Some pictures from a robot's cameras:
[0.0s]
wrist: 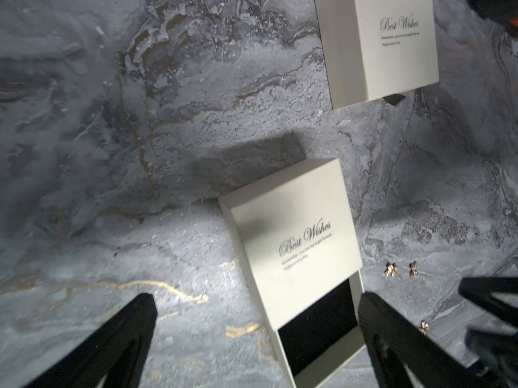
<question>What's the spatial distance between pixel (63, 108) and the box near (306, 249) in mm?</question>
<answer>156</answer>
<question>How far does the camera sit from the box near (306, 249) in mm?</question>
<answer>139</answer>
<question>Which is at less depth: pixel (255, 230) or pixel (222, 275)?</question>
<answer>pixel (255, 230)</answer>
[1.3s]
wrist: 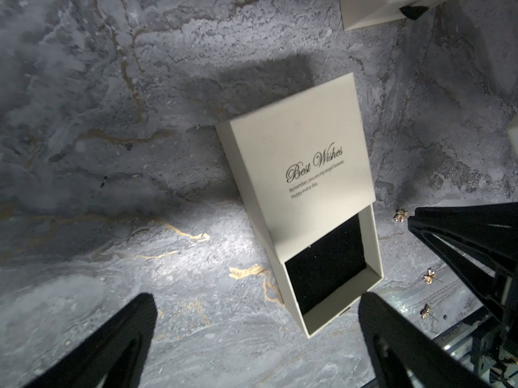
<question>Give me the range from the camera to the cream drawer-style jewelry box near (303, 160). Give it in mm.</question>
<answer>118</answer>
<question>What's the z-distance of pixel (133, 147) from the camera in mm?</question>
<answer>118</answer>
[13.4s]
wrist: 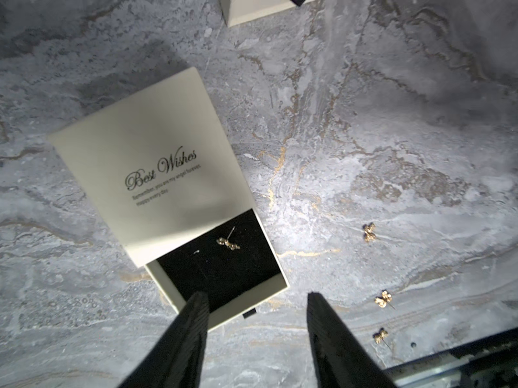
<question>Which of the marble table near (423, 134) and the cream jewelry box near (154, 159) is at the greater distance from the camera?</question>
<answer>marble table</answer>
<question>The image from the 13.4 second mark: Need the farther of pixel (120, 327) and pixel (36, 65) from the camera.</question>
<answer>pixel (120, 327)</answer>
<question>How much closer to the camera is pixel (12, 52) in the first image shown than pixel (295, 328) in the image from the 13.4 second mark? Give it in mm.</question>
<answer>107</answer>
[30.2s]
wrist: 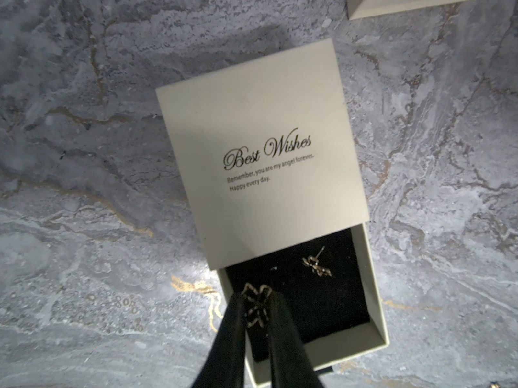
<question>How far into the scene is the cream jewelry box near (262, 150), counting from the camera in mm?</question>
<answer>95</answer>
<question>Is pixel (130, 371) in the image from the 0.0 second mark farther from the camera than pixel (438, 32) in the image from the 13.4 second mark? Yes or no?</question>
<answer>No.</answer>
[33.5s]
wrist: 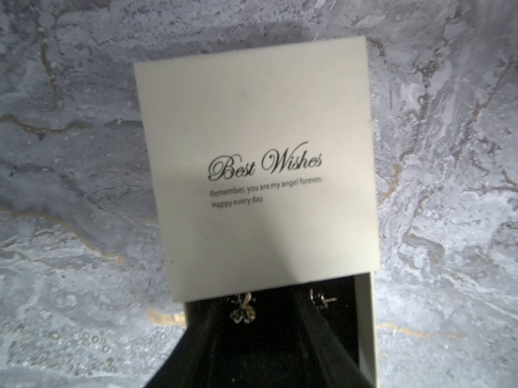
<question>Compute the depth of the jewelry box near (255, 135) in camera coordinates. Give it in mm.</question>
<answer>74</answer>
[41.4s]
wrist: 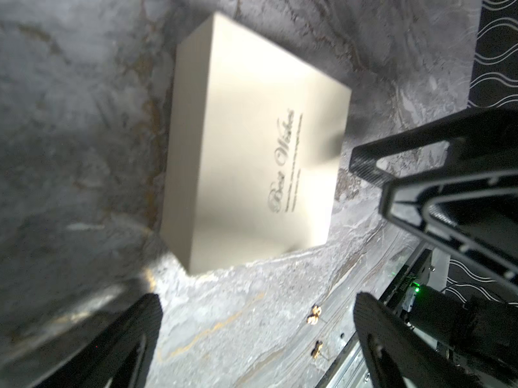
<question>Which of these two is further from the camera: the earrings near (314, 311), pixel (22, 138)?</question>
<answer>earrings near (314, 311)</answer>
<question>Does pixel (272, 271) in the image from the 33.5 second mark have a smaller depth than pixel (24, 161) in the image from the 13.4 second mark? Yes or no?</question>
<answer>Yes.</answer>
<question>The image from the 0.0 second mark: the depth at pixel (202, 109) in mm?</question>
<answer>140</answer>
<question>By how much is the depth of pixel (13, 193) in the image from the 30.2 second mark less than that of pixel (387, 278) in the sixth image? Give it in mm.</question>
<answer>183</answer>
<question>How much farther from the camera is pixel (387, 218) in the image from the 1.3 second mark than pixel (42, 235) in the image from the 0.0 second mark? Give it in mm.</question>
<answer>89</answer>
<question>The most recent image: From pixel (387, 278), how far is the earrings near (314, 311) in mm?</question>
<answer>172</answer>
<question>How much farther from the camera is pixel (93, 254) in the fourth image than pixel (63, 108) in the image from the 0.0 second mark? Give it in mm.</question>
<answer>21</answer>
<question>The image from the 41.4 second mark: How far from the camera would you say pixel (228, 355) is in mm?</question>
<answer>145</answer>
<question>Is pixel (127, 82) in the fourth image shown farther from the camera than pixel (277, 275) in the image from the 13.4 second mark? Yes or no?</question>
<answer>No.</answer>
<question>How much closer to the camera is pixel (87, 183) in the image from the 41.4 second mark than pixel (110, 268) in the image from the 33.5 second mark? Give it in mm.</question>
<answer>36</answer>
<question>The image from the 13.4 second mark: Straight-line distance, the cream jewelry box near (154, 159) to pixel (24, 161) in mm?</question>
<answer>94</answer>
